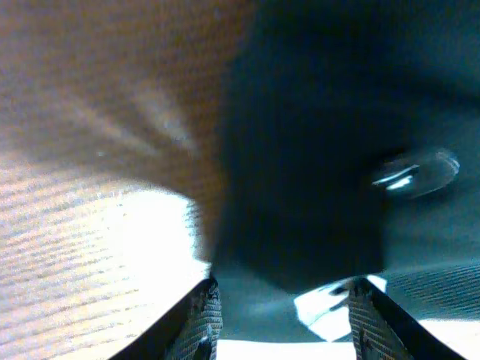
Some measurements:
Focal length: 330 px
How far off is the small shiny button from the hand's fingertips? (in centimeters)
7.9
